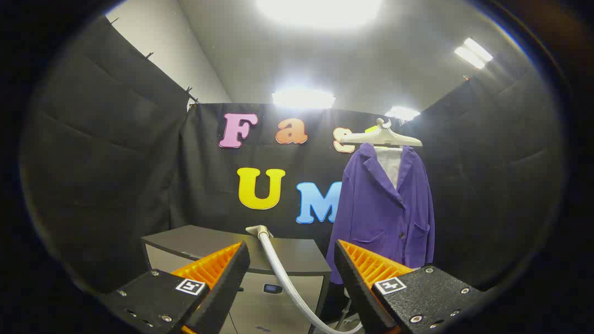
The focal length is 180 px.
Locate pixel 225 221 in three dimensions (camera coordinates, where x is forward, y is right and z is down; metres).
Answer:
(0.993, -0.434, 0.382)

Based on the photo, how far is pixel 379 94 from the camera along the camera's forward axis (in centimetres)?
282.4

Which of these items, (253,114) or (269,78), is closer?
(253,114)

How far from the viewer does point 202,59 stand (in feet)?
5.422

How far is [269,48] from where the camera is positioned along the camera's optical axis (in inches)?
72.30

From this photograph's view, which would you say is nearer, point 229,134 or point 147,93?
point 147,93

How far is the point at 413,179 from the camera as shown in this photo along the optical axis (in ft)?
1.972

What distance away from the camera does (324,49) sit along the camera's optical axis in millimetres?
1900

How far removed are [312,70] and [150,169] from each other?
2565mm

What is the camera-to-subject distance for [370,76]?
7.766 feet

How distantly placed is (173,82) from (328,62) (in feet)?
6.830

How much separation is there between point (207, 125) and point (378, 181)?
1.180 meters

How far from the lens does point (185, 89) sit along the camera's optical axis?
1397 mm

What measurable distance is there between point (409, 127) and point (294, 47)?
1.790 m

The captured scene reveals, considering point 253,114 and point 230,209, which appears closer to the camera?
point 230,209

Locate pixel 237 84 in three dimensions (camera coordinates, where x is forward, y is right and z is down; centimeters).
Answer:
(259.7, -98.0, -158.0)

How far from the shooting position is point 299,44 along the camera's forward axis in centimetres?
179.6

